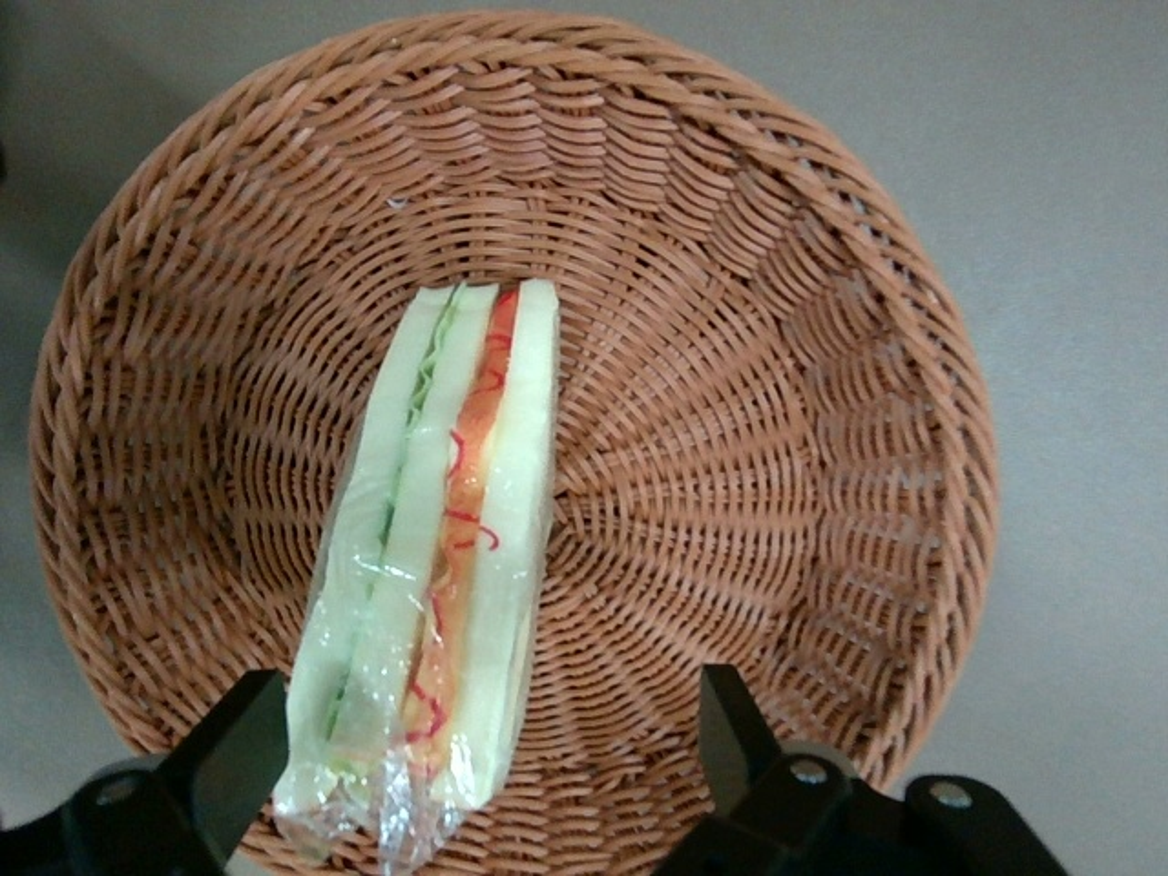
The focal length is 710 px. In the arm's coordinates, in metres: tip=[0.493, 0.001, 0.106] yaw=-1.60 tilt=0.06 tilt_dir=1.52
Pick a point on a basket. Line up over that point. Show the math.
Basket: pixel (803, 457)
Where the gripper would land: (545, 639)
Gap right in the image ≈ 0.081 m
Gap up in the image ≈ 0.034 m
Image right, in the arm's axes = (cos(yaw), sin(yaw)) = (cos(-1.60), sin(-1.60)) = (-0.029, -1.000)
Image up, in the arm's axes = (-sin(yaw), cos(yaw)) = (1.000, -0.029)
Move = gap right × image right + gap up × image up = 0.081 × (-0.029, -1.000) + 0.034 × (1.000, -0.029) = (0.032, -0.082) m
Target = tip + move = (0.493, 0.001) + (0.032, -0.082) = (0.525, -0.081) m
Distance to move = √(0.032² + (-0.082)²) = 0.088 m
Lined up to begin with (within 0.02 m)? 0.088 ≥ 0.02, so no
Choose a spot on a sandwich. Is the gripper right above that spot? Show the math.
Sandwich: pixel (446, 548)
Where the gripper would land: (545, 639)
Gap right in the image ≈ -0.023 m
Gap up in the image ≈ 0.026 m
Image right, in the arm's axes = (cos(yaw), sin(yaw)) = (cos(-1.60), sin(-1.60)) = (-0.029, -1.000)
Image up, in the arm's axes = (-sin(yaw), cos(yaw)) = (1.000, -0.029)
Move = gap right × image right + gap up × image up = -0.023 × (-0.029, -1.000) + 0.026 × (1.000, -0.029) = (0.027, 0.022) m
Target = tip + move = (0.493, 0.001) + (0.027, 0.022) = (0.520, 0.023) m
Distance to move = √(0.027² + 0.022²) = 0.035 m
Lined up (within 0.02 m)? 0.035 ≥ 0.02, so no
